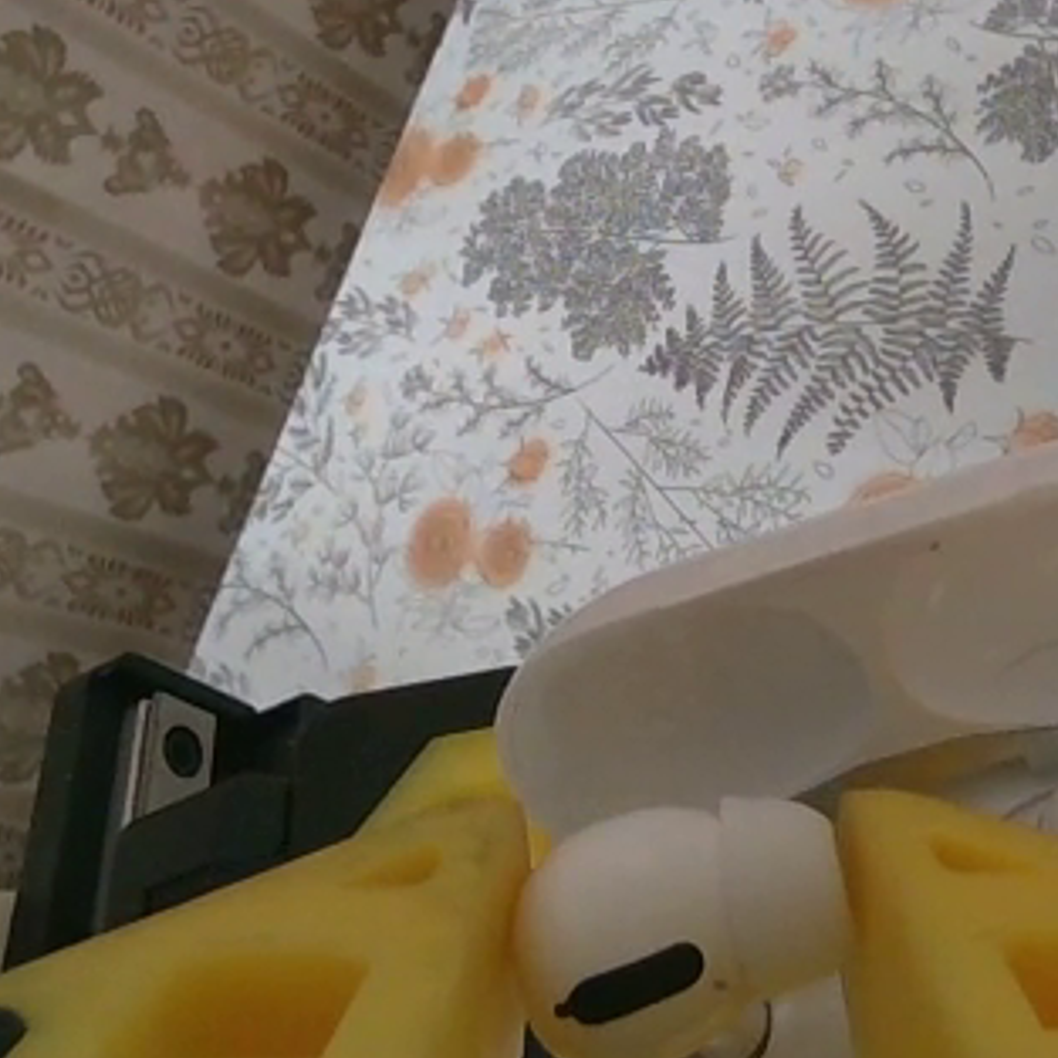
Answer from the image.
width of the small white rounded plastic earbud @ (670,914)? 21 millimeters
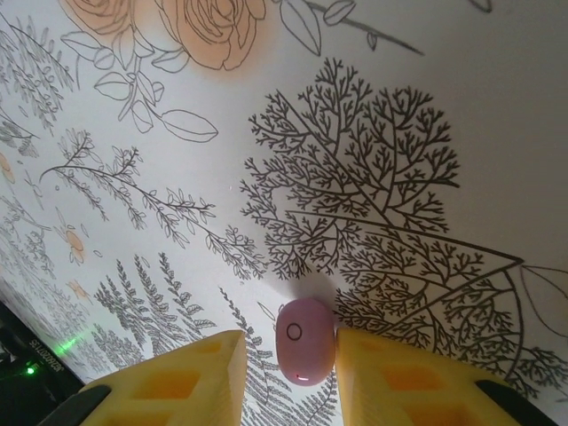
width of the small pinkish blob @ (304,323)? 15 millimeters
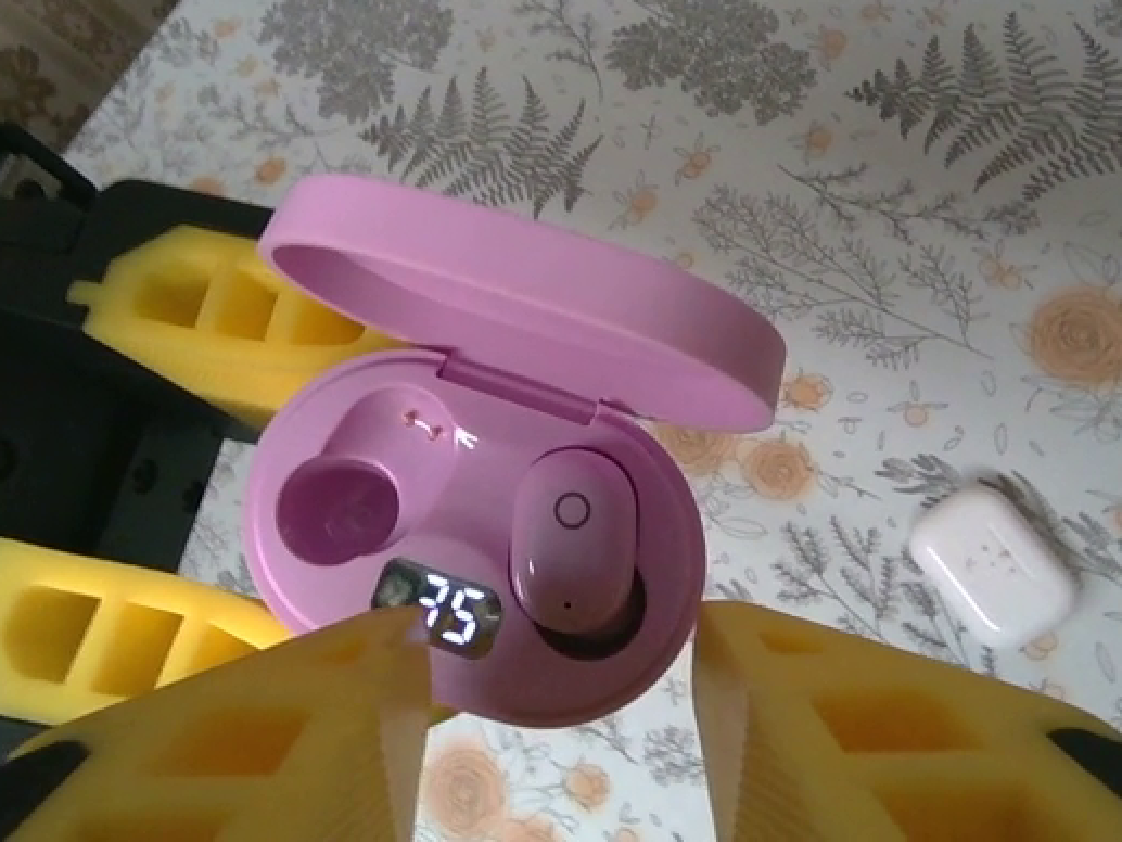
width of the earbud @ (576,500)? 15 millimeters
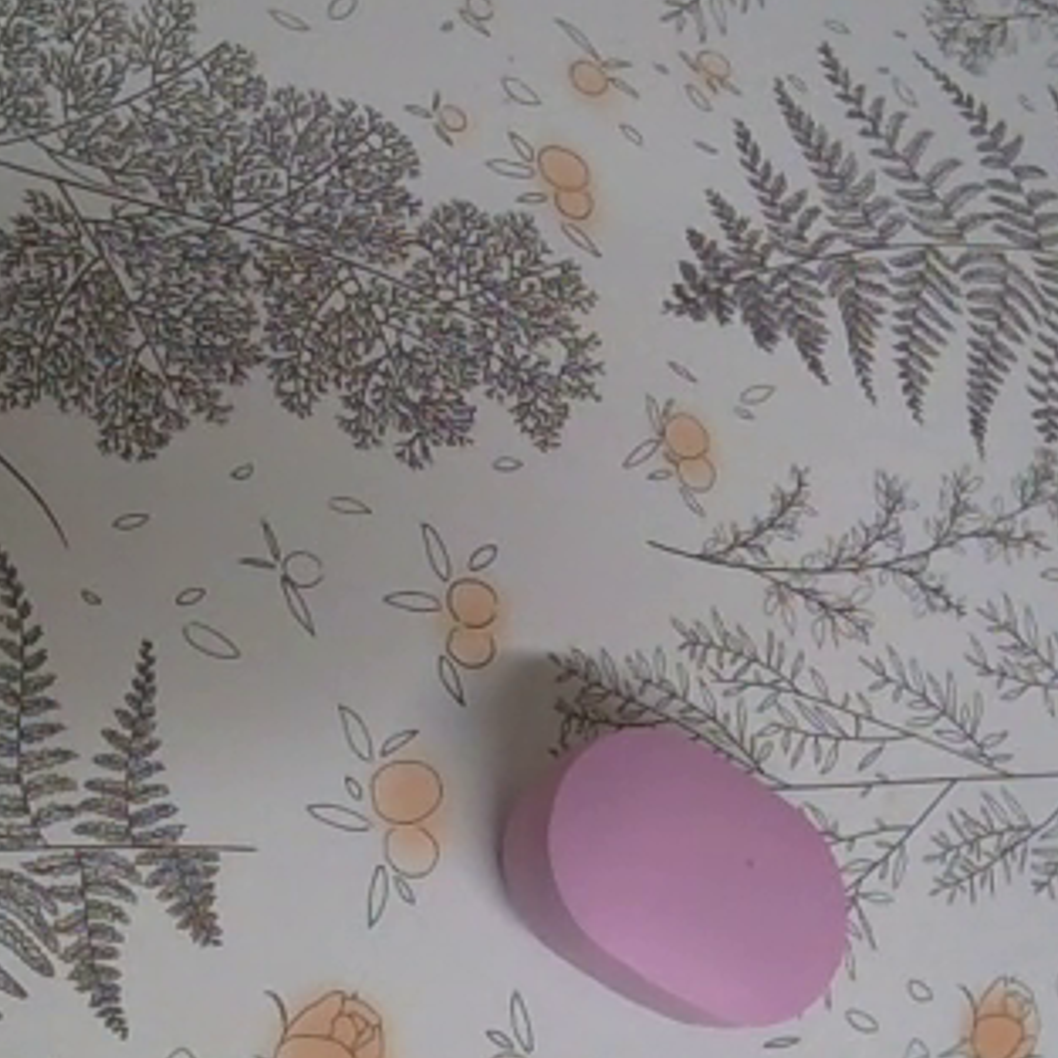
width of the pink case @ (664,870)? 42 millimeters
